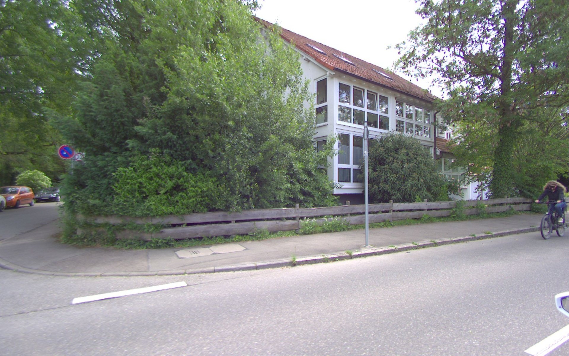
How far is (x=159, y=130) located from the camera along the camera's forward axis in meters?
7.13

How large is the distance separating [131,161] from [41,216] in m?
11.0

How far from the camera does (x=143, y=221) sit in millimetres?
7038

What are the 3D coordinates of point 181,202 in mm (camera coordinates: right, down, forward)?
(-2661, 550, 7410)

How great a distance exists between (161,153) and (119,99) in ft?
5.65

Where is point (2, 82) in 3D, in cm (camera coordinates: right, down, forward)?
(-1588, -523, 1630)

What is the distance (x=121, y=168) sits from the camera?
7.11 metres

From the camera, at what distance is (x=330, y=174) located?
43.0ft

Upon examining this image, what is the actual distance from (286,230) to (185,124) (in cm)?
401

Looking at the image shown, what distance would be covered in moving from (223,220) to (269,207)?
1.37 m

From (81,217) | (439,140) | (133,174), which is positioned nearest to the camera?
(133,174)

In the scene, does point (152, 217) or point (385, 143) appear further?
point (385, 143)

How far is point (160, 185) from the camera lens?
7.25 meters

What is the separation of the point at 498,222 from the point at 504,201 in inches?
190

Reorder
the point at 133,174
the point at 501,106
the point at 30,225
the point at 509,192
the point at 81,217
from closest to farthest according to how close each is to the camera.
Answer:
the point at 133,174, the point at 81,217, the point at 30,225, the point at 501,106, the point at 509,192

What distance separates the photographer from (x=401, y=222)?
10.6 meters

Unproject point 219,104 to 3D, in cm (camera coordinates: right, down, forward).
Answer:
(-168, -181, 725)

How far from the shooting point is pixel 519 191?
16032 millimetres

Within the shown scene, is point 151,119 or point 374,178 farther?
point 374,178

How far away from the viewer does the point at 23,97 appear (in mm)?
17305

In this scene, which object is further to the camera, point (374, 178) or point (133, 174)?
point (374, 178)

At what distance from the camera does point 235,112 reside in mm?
7584

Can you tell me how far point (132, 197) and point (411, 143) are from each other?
36.6 ft
